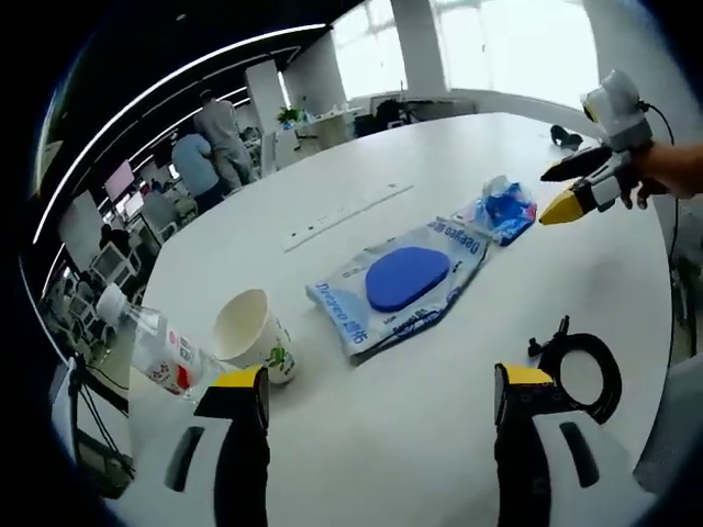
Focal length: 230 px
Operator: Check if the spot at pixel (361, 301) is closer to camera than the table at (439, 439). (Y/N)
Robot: N.
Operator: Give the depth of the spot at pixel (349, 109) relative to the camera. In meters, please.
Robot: The camera is 2.732m from the spot at pixel (349, 109).
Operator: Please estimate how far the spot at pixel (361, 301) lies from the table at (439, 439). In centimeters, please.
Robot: Roughly 16.5cm in a straight line.
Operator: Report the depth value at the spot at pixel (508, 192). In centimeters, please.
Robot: 32.8cm or so.
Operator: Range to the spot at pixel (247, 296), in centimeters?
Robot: Around 19.8cm.
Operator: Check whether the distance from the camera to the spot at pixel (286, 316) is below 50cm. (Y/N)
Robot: Y.
